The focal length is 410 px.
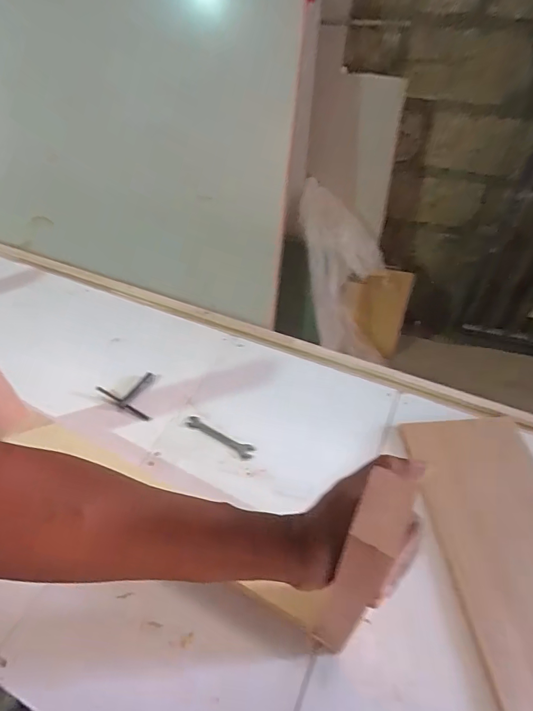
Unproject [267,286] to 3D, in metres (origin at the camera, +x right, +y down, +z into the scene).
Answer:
(0.006, -0.327, 1.938)

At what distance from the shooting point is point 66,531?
26.3 centimetres

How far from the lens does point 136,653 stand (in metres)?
0.430

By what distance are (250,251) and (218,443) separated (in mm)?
1343

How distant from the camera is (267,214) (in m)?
1.579

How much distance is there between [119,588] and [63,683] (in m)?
0.092

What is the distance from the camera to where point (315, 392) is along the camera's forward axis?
0.670 meters

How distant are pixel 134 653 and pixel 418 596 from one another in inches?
12.45

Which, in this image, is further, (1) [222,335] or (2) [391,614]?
(1) [222,335]

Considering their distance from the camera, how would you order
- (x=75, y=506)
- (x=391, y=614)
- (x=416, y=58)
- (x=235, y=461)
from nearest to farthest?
1. (x=75, y=506)
2. (x=391, y=614)
3. (x=235, y=461)
4. (x=416, y=58)

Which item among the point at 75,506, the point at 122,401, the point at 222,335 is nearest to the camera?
the point at 75,506

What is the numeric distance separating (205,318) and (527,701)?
0.695 meters

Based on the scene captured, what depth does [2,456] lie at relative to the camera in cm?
27.5

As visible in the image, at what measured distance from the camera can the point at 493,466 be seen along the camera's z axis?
49.6 cm

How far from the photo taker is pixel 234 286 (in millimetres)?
2015

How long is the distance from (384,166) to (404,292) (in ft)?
1.951

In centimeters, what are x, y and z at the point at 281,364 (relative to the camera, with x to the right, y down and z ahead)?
(2.6, 1.6, 71.4)

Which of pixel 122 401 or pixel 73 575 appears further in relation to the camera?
pixel 122 401

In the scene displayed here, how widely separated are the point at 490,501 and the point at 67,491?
46.7 cm

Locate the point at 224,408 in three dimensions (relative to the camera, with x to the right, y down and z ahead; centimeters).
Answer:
(-6.7, 8.4, 64.9)

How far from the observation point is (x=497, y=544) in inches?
18.89

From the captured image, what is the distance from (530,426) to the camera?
0.621 metres

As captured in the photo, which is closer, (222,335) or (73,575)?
(73,575)
